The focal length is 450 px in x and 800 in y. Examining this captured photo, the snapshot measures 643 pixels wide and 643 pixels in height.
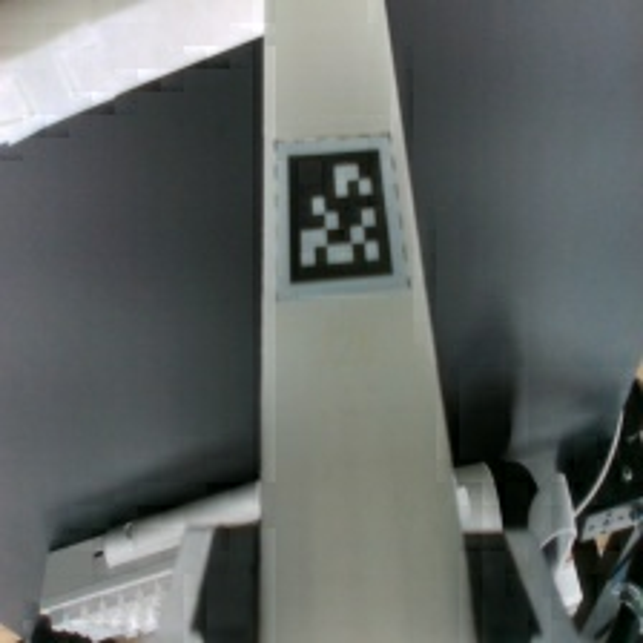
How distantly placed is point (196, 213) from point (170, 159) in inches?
1.05

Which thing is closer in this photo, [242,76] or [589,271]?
[242,76]

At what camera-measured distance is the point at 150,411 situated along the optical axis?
14.28 inches

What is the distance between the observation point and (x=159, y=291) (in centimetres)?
30.0

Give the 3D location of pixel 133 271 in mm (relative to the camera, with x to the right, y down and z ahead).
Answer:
(-122, -16, 289)

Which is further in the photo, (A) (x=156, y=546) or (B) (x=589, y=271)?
(A) (x=156, y=546)

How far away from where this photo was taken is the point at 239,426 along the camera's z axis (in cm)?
38.8

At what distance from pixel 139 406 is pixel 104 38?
0.685 ft

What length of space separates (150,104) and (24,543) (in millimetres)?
342

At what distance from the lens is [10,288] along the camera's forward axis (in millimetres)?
283

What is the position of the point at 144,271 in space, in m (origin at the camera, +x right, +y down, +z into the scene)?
(-0.116, -0.016, 0.290)

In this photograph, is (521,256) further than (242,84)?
Yes

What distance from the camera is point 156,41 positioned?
18.8cm

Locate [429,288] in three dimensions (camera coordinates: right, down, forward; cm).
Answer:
(7.6, -1.2, 33.2)

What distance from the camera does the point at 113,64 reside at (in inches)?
7.49

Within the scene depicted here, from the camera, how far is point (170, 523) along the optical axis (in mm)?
440

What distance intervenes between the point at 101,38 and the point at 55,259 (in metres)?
0.126

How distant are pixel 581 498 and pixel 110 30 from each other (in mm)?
505

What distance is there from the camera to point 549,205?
1.000 ft

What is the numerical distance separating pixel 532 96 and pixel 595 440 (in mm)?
315

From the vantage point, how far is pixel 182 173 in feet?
0.846

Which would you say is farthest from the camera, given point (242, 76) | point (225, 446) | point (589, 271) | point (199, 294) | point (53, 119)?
point (225, 446)

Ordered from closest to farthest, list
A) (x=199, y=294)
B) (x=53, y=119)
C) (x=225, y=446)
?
(x=53, y=119), (x=199, y=294), (x=225, y=446)
